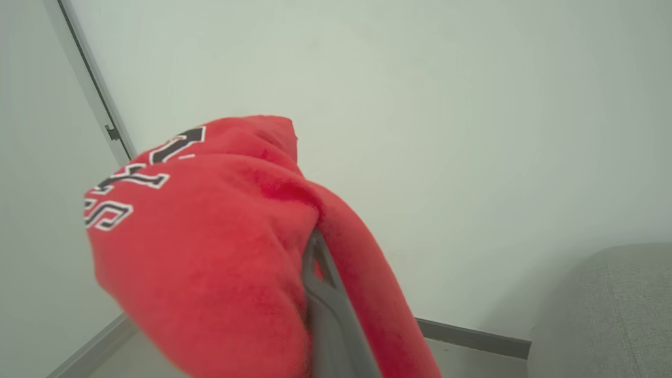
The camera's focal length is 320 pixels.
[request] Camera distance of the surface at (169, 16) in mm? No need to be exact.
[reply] About 584 mm
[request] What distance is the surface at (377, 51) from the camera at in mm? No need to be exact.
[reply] About 466 mm
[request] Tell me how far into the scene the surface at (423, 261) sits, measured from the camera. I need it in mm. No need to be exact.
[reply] About 587 mm
